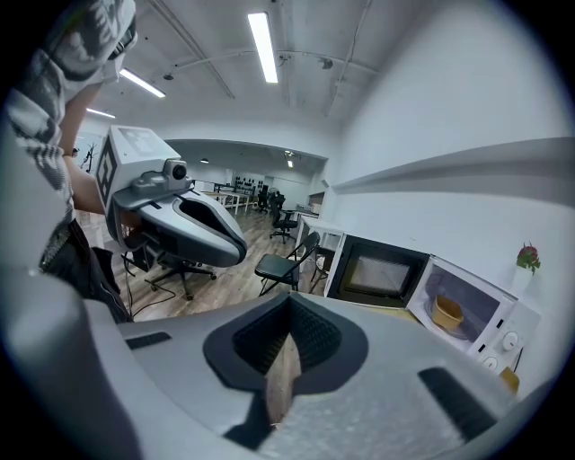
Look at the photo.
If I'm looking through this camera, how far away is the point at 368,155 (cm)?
around 137.8 cm
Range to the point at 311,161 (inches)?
around 175.5 in
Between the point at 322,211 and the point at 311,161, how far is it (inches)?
around 91.3 in
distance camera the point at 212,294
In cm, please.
around 116.6 cm
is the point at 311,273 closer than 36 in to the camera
no
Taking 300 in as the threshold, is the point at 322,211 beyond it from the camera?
no
